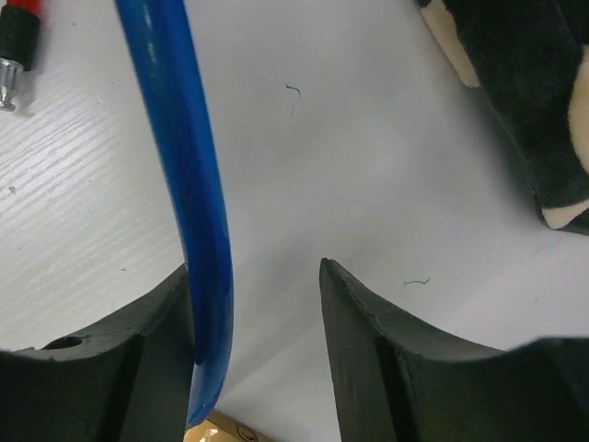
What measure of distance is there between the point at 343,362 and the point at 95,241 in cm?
15.8

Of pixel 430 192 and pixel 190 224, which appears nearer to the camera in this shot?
pixel 190 224

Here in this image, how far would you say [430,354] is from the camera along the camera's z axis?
6.6 centimetres

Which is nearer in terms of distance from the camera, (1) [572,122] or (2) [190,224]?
(2) [190,224]

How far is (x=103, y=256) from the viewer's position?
20.7cm

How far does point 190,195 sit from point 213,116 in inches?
5.47

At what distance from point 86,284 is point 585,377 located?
0.219m

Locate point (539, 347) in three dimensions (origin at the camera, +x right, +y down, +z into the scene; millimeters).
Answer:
(22, 11, 37)

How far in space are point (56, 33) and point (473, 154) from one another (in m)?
0.245

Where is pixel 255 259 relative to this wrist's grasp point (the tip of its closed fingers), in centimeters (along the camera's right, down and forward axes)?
(-1.0, 0.4, 7.6)

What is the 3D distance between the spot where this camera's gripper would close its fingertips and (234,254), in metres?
0.076

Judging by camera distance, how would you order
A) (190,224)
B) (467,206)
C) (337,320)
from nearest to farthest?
(190,224) → (337,320) → (467,206)

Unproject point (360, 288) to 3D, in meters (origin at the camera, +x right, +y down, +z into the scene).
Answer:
(0.018, 0.019, 0.111)

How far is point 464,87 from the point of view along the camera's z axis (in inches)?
9.73

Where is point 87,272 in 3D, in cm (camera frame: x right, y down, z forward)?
(-11.1, 2.7, 20.5)

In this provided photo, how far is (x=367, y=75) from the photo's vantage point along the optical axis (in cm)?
23.4

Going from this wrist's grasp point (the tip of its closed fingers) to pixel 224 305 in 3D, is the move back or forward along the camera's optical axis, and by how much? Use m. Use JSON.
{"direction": "back", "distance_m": 0.041}

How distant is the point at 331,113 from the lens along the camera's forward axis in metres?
0.230

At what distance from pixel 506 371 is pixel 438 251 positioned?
218 millimetres

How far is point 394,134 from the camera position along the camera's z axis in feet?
0.785

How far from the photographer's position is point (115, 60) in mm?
203

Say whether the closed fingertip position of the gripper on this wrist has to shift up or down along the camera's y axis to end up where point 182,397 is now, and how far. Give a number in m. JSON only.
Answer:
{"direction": "down", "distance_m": 0.031}

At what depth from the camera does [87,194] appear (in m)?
0.203

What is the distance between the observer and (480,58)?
19.2 centimetres

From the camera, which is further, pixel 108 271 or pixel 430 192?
pixel 430 192

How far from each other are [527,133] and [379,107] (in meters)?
0.077

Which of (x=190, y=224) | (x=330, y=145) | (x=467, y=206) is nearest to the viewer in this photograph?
(x=190, y=224)
